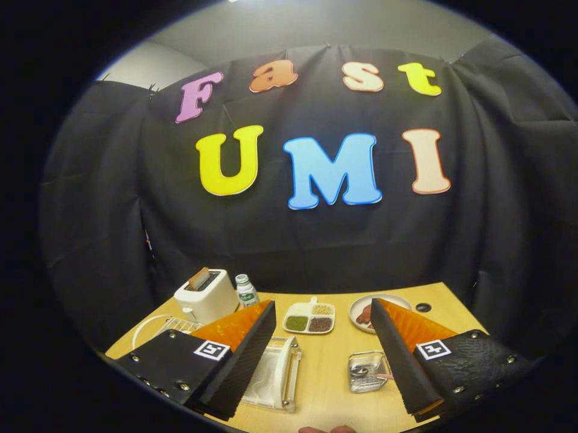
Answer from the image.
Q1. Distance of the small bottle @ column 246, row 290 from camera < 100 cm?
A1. yes

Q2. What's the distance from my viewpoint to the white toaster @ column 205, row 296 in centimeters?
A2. Approximately 47.6 cm.

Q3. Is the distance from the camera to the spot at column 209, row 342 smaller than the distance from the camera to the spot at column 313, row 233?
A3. yes

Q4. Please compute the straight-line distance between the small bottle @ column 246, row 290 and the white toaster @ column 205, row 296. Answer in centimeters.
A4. Best guess: 12.3 cm.

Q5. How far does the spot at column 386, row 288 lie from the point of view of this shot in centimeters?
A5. Estimated at 69.3 cm.

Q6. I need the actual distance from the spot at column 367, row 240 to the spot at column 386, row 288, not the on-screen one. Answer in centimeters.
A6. Just about 26.1 cm.

